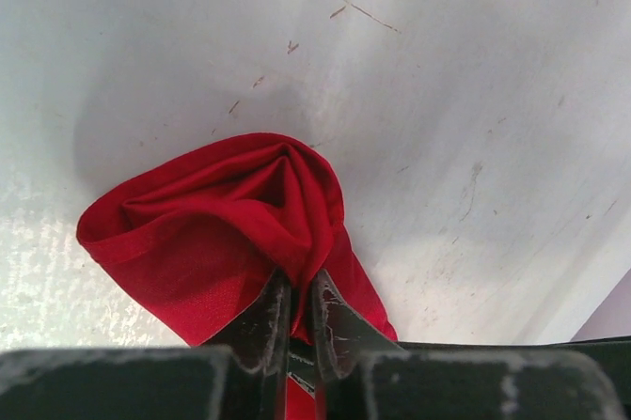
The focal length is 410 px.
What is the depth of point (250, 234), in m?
0.126
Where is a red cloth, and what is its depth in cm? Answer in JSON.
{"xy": [230, 213], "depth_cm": 12.5}
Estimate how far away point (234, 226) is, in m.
0.126
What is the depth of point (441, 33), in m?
0.160
